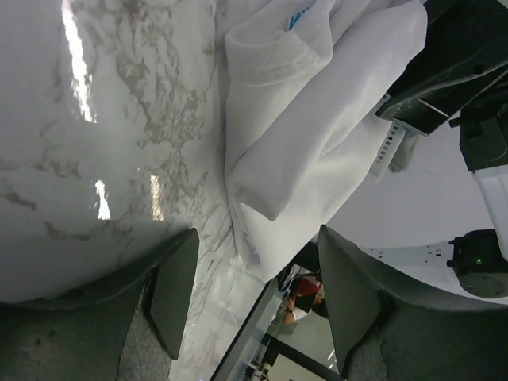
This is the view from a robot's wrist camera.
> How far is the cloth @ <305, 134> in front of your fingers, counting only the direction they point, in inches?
1.2 inches or so.
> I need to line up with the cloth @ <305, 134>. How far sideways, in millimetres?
Just about 23 millimetres right.
